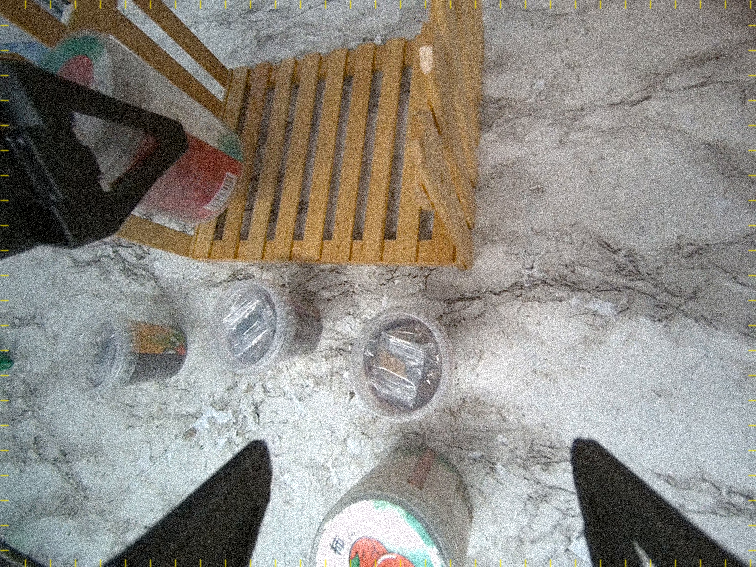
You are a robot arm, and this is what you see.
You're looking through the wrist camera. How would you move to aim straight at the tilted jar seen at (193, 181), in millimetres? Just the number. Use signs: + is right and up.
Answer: (-155, 47)
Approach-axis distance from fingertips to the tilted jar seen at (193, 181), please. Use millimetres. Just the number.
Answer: 162
